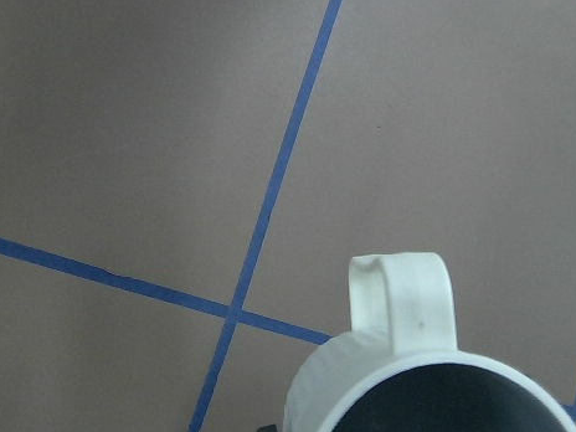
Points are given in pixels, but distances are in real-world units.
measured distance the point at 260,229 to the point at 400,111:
0.163 m
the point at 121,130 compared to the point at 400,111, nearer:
the point at 121,130
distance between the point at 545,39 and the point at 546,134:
0.093 m
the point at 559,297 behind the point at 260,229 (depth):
0.129 m
